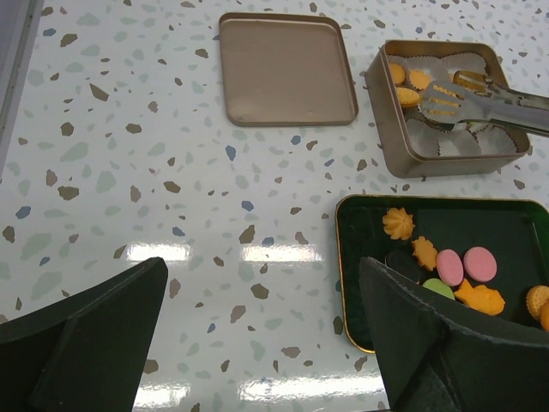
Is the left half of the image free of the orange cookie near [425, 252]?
yes
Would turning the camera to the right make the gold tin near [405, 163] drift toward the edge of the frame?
no
